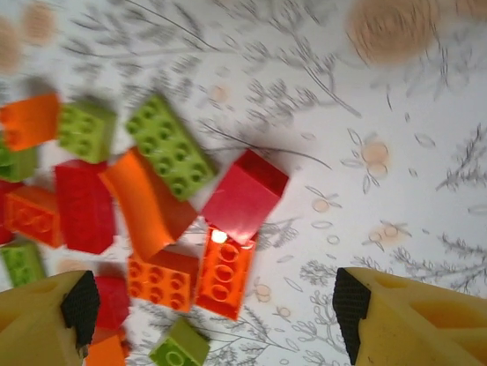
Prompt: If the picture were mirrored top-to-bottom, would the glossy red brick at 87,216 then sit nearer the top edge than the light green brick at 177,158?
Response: yes

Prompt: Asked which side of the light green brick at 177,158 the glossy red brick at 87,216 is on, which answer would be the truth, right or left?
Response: left

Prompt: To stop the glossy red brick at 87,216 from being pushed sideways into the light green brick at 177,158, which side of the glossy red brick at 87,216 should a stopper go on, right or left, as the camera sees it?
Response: right

